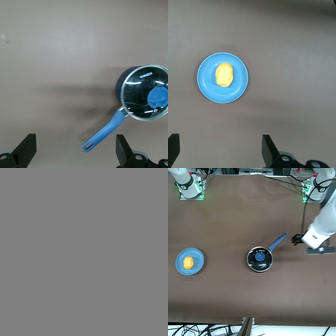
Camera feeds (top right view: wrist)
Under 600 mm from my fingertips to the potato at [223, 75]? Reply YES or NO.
YES

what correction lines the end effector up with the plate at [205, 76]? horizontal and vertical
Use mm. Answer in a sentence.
Lining up the fingers on the plate at [205, 76] means moving them 89 mm left and 51 mm up.

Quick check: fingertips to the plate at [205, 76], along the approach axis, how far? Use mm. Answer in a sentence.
The along-axis distance from the fingertips to the plate at [205, 76] works out to 409 mm.

